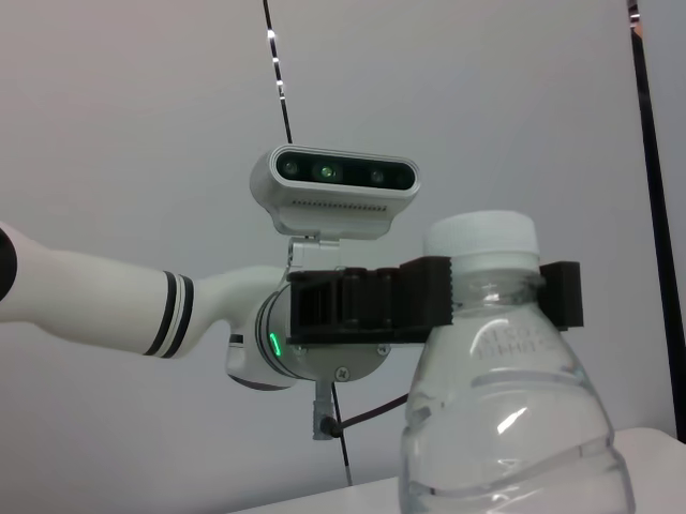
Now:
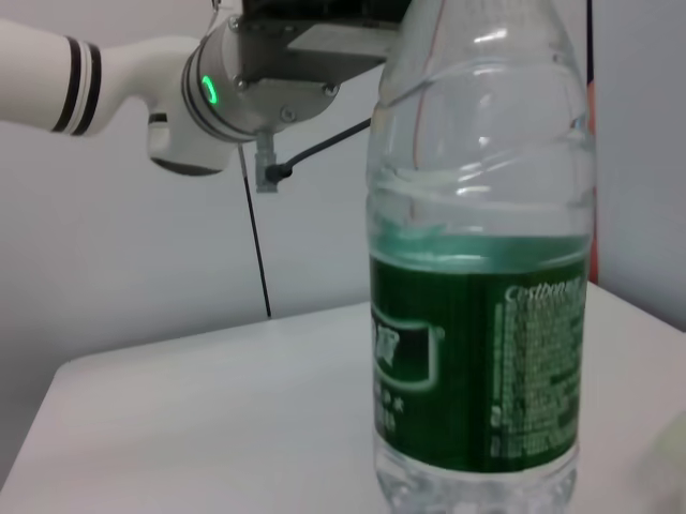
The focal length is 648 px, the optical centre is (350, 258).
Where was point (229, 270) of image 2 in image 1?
[307, 440]
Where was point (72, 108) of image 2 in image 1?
[164, 335]
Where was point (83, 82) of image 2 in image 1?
[176, 313]
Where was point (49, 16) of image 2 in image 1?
[144, 220]
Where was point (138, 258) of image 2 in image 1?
[220, 433]
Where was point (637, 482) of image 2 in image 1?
out of view
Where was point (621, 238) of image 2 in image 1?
out of view
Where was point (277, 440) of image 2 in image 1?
out of view
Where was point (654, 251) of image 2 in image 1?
out of view
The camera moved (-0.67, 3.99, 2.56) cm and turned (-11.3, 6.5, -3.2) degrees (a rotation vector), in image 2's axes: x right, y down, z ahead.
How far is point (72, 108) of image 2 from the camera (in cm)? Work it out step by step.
In image 1: (164, 335)
Lens distortion: small
Corrected for the turn = (164, 335) rotated by (11.3, -6.5, 3.2) degrees = (81, 194)
Disparity in y = 194 − 108 = 86 px
Pixels from centre = 194 − 258 = -64 px
Depth = (focal length × move down − pixels from centre × move ahead) / disparity = (648 × 3.99 − (-64) × 2.56) / 86 = (2585.52 − (-163.84)) / 86 = 2749.36 / 86 = 32.0 cm
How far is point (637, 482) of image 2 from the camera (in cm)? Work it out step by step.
In image 1: out of view, so can't triangulate
Depth ≈ 41.6 cm
